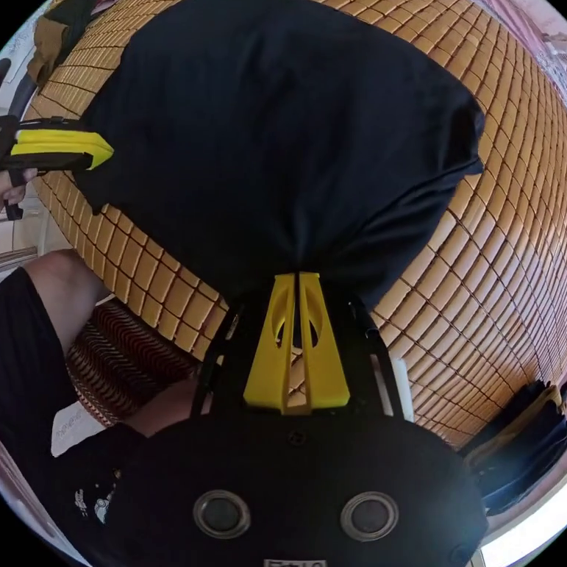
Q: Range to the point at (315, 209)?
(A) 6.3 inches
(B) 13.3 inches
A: A
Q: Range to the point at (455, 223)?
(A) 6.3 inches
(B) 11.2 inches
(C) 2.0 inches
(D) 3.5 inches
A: A
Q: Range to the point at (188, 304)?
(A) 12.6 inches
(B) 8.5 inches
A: B
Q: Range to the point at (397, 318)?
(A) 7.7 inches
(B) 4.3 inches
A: A
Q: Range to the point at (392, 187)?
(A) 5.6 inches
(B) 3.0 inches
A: A
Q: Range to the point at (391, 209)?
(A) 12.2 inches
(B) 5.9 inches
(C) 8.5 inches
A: B
